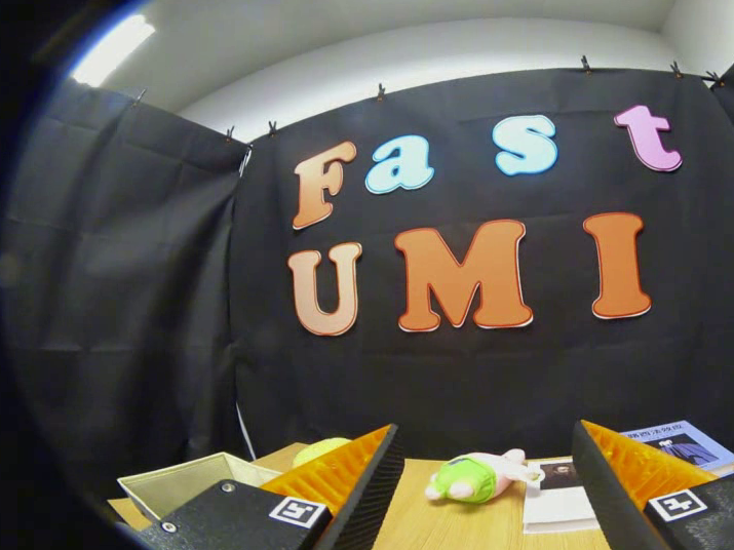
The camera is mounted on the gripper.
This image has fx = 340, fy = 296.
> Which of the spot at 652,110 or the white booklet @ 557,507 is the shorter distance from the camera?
The white booklet @ 557,507.
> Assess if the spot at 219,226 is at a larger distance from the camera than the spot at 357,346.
Yes.
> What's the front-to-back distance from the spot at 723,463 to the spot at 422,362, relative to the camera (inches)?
26.3 inches.
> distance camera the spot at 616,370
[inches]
23.1 inches.
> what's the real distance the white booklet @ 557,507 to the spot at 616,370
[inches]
17.3 inches.
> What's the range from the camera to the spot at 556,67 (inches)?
32.9 inches.
